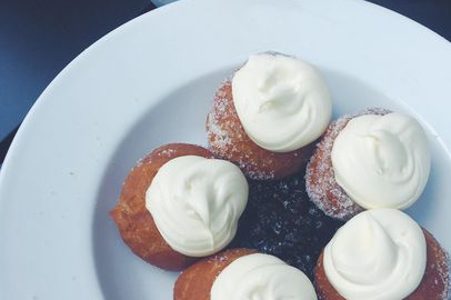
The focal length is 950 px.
[INFO] camera-to-mascarpone cream dollop at (376, 258) distance (millimeters): 401
[INFO] the blueberry compote at (288, 229) to the mascarpone cream dollop at (376, 258) dist (millimeters): 57
[INFO] the spot at pixel (256, 203) z-depth (millimeters): 450
[INFO] lens-to-blueberry compote at (288, 229) distance (millimeters): 444
[INFO] the spot at pixel (433, 55) camera depth (millimeters): 465
[INFO] the spot at pixel (256, 203)–the spot at pixel (142, 129) distance (millimeters): 66
[INFO] depth of the spot at pixel (142, 129) (millimeters): 459
[INFO] distance between the spot at pixel (433, 55) and the spot at pixel (212, 66) (millimeters): 108
